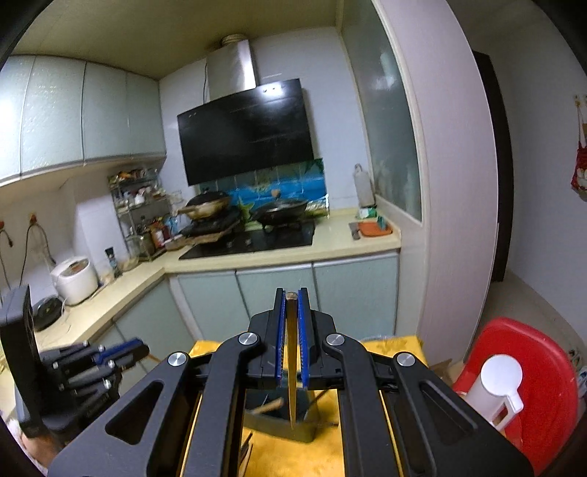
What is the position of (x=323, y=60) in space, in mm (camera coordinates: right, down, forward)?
(209, -1178, 1120)

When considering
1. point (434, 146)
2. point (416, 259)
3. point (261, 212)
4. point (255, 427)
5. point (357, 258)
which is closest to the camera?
point (255, 427)

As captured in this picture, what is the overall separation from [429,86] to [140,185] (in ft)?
5.480

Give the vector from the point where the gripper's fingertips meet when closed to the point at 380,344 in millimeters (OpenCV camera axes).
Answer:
(233, 235, 384)

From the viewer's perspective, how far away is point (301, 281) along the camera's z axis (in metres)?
1.004

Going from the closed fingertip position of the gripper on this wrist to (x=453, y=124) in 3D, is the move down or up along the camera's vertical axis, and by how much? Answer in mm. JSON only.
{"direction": "up", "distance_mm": 379}

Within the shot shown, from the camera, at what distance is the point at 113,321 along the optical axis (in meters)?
0.695

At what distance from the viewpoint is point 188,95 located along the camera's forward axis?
1.287m

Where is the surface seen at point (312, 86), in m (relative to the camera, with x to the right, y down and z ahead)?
(0.136, -0.988, 1.196)

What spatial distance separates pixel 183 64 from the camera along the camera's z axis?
117.6cm

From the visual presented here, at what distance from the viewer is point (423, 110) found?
0.480 metres

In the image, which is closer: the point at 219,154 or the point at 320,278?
the point at 320,278

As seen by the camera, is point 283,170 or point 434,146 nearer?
point 434,146

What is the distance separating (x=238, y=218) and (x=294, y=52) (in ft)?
3.942

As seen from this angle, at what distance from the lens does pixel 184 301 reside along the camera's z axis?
1.159 m

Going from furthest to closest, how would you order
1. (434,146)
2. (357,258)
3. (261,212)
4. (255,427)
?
(261,212) > (357,258) > (434,146) > (255,427)

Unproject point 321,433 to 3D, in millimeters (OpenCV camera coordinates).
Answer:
(58, 371, 314)

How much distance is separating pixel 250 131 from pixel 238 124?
9.2 cm

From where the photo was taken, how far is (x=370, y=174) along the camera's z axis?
1318 millimetres

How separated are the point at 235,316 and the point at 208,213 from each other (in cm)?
57.2

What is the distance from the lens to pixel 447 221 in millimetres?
571

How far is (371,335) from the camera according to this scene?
1.067 m

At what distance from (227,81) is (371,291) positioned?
1488 mm

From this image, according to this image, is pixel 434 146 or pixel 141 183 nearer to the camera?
pixel 434 146

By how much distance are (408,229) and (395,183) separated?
242mm

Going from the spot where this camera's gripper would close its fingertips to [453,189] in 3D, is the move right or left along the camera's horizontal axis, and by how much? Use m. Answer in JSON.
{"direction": "right", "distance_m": 0.484}

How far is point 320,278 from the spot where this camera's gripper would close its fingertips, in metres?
0.878
